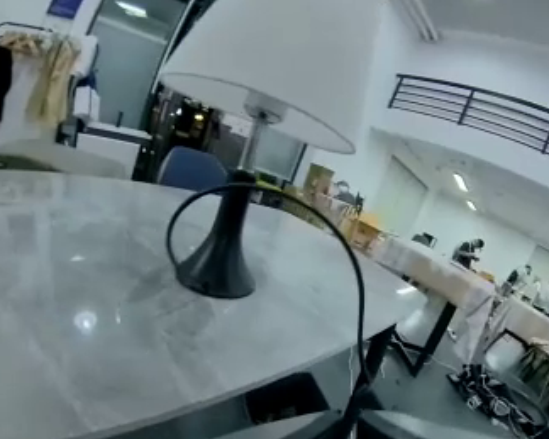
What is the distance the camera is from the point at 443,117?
158.73 inches

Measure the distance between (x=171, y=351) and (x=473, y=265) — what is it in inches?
213.88

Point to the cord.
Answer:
(361, 299)

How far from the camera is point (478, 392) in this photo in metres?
1.049

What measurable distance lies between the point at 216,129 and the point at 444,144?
145.43 inches

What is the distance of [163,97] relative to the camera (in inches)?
119.81

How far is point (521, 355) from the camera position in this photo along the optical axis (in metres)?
1.813

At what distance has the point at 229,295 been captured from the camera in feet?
0.945

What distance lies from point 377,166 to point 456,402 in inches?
192.01

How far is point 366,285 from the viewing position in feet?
1.553

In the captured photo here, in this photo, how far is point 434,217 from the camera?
15.769ft

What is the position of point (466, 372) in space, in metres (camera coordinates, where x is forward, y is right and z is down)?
(1.174, 1.244, 0.968)

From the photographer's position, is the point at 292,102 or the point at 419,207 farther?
the point at 419,207

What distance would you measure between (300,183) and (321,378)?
389.6 centimetres

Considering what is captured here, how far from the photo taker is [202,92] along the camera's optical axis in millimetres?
263

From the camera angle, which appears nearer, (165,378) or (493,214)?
(165,378)

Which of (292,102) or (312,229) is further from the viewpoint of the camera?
(312,229)

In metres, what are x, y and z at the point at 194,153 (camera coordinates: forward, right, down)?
(1.517, -0.455, -0.377)
